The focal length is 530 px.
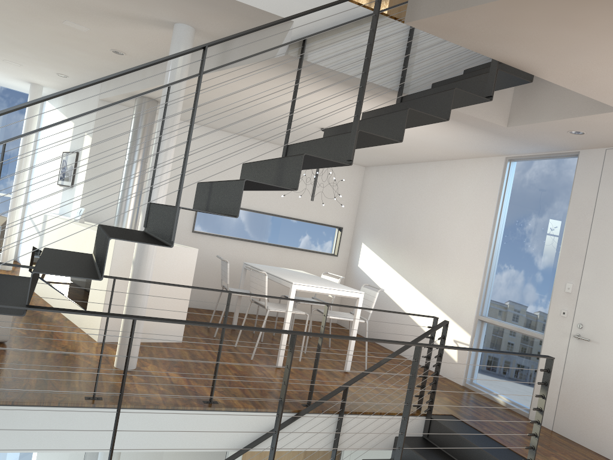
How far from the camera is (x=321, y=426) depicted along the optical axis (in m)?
3.57

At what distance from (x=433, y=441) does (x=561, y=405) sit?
1.07 meters

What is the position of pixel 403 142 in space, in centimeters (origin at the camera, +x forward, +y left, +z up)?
(519, -95, 99)

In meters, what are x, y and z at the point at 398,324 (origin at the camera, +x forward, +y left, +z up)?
(6.06, -1.06, -0.92)

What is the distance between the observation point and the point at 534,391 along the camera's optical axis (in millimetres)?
4275

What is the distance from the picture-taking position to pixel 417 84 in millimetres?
3620

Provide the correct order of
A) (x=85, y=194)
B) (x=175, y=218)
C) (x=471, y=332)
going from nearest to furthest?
(x=175, y=218) → (x=471, y=332) → (x=85, y=194)

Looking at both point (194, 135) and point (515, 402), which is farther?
point (194, 135)

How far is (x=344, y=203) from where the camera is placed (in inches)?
285

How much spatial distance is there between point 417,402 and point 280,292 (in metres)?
3.12

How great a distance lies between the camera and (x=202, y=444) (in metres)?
3.24

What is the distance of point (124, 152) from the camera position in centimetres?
605

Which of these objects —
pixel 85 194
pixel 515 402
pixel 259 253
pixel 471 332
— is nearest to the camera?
pixel 515 402

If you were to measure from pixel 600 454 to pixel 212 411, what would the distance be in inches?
106

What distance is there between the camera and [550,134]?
3.94 meters

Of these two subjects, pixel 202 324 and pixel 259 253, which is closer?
pixel 202 324

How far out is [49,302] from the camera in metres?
5.28

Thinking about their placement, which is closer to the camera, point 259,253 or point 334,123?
point 334,123

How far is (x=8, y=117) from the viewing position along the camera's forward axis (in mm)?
7507

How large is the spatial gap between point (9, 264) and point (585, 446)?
12.9ft

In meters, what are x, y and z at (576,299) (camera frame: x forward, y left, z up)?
(4.06, -2.07, -0.43)

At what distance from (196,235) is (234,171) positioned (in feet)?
3.03

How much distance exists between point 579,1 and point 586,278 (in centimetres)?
256
